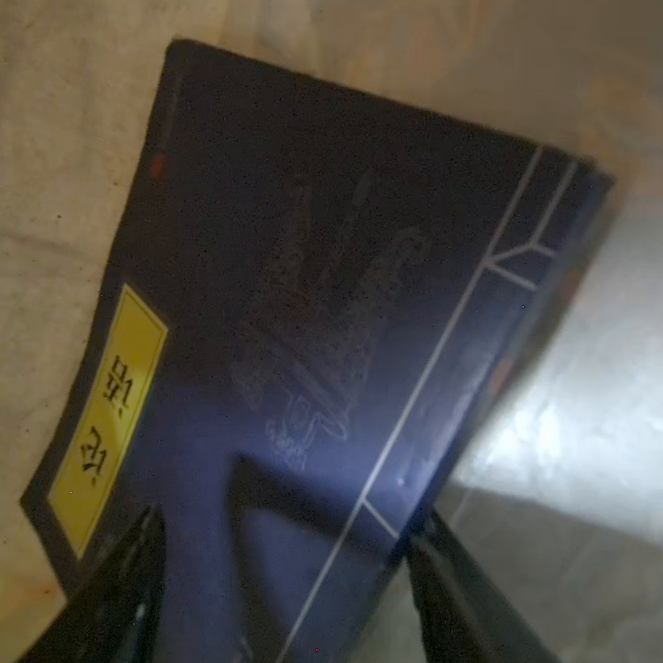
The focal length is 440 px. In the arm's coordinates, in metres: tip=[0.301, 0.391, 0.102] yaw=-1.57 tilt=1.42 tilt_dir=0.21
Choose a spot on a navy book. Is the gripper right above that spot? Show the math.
Navy book: pixel (320, 310)
Spot straight below the gripper: (319, 546)
Offset right in the picture ≈ 0.025 m
Offset up in the picture ≈ 0.038 m
Picture right, in the arm's axes = (cos(yaw), sin(yaw)) = (cos(-1.57), sin(-1.57)) = (0.001, -1.000)
Picture up, in the arm's axes = (-sin(yaw), cos(yaw)) = (1.000, 0.001)
Move = offset right × picture right + offset up × picture up = 0.025 × (0.001, -1.000) + 0.038 × (1.000, 0.001) = (0.038, -0.025) m
New position = tip + move = (0.301, 0.391) + (0.038, -0.025) = (0.339, 0.366) m
Distance to move = √(0.038² + (-0.025)²) = 0.045 m
Lined up (within 0.02 m)? 0.045 ≥ 0.02, so no
